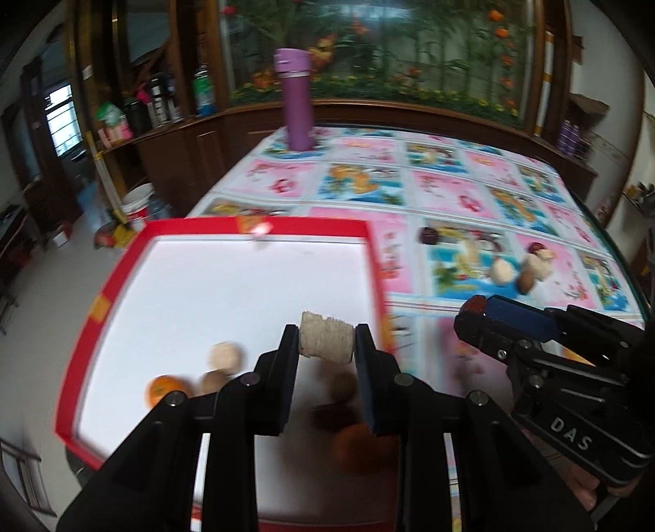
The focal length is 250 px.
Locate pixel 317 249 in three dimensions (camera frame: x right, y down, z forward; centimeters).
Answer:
(-0.7, -2.1, 25.7)

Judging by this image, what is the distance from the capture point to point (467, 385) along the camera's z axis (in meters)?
0.155

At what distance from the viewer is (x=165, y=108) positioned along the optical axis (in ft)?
3.727

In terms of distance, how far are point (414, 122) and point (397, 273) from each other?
1.163 m

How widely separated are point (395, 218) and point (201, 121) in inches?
51.52

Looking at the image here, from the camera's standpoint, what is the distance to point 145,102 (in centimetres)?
101.4

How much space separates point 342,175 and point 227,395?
0.375 metres

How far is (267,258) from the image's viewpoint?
0.247m

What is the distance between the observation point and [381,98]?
1060 millimetres

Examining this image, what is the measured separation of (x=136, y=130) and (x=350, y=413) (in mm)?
1750

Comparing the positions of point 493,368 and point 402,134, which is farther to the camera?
point 402,134

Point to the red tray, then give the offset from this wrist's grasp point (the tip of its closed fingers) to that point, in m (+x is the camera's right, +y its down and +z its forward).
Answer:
[229,226], offset (-0.101, -0.081, 0.123)

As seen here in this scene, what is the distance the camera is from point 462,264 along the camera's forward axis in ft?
0.798

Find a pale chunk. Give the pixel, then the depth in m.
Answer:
[326,337], 0.105 m

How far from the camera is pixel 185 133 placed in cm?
106.6

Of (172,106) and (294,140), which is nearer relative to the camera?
(294,140)

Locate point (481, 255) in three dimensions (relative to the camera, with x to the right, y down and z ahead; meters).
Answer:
(0.182, -0.017, 0.251)

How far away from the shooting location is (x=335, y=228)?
0.254 metres

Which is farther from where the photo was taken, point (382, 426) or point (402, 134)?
point (402, 134)
